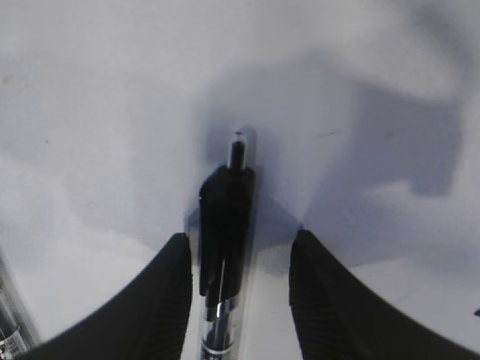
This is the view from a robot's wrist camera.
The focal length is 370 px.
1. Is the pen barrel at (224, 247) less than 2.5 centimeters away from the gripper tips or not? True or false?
true
